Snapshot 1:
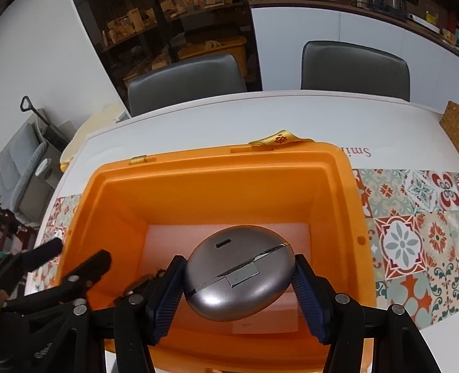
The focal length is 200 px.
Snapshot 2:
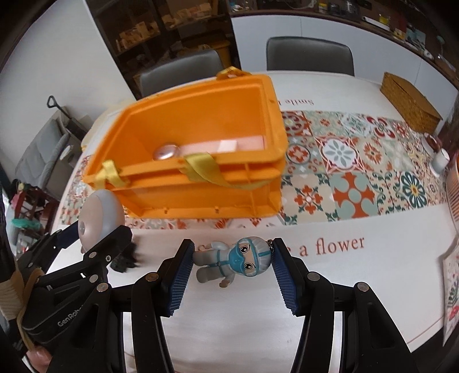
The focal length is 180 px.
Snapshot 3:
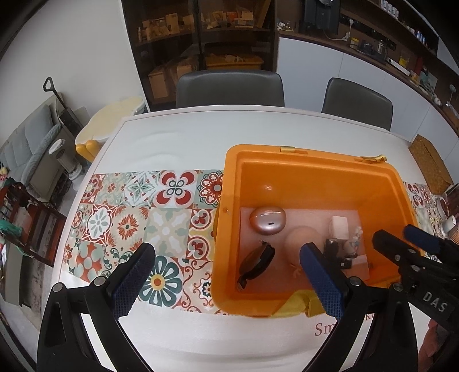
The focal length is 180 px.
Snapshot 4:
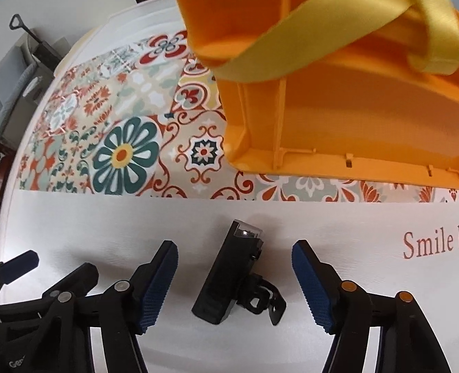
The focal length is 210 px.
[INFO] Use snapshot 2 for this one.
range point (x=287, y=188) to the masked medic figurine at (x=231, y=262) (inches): 8.7
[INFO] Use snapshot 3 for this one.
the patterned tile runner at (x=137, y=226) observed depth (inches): 12.7
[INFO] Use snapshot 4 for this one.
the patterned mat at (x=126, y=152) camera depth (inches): 8.0
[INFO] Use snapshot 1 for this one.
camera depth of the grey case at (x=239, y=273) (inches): 3.5
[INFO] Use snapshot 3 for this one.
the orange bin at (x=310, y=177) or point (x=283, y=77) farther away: point (x=283, y=77)
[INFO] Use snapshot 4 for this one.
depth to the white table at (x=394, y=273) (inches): 5.0
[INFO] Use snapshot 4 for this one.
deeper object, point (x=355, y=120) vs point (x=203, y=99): point (x=203, y=99)
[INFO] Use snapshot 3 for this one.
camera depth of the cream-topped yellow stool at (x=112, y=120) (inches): 41.2
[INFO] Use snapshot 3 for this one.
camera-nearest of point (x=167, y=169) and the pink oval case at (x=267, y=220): pink oval case at (x=267, y=220)
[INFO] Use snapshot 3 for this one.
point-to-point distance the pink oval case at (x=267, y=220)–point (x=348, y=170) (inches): 6.0
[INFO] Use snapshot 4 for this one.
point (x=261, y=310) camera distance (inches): 4.4
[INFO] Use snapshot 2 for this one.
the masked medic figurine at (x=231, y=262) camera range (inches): 4.1
